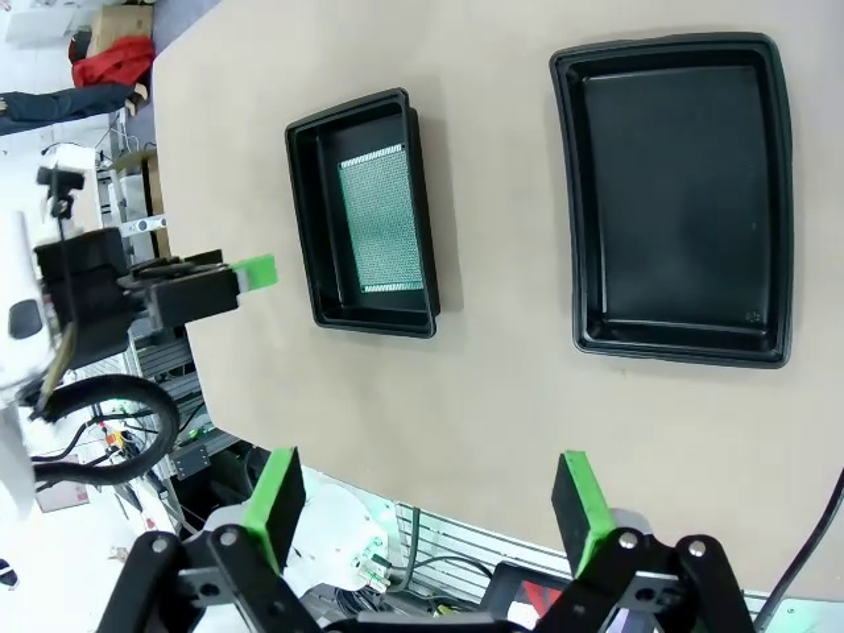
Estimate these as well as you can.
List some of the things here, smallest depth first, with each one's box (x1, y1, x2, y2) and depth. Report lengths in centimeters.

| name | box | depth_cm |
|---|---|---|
| black plastic tray | [550, 33, 793, 368] | 24.6 |
| green perforated circuit board | [339, 145, 423, 293] | 38.5 |
| black plastic tray | [286, 88, 440, 338] | 39.4 |
| black plastic tray | [479, 562, 570, 620] | 58.6 |
| cardboard box | [87, 5, 153, 57] | 177.3 |

